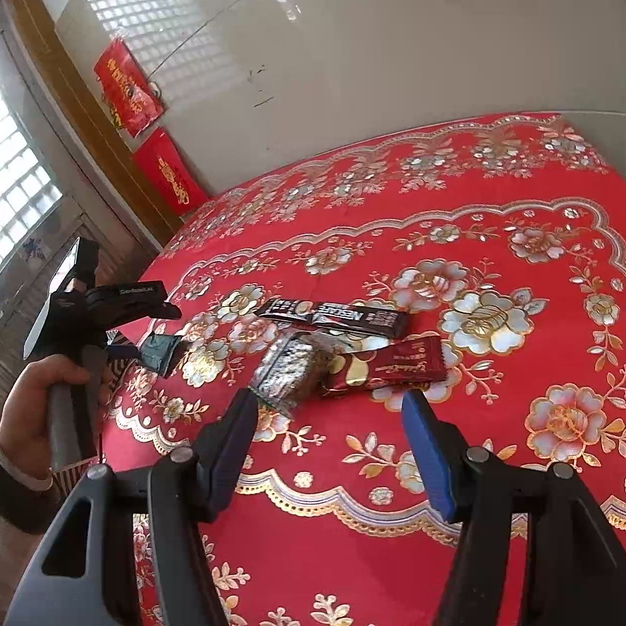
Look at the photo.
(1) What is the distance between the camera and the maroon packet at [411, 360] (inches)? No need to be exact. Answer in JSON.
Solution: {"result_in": 7}
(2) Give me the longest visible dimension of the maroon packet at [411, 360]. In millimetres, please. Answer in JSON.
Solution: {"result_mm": 74}
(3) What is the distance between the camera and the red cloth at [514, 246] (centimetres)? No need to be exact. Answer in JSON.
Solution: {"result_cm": 21}
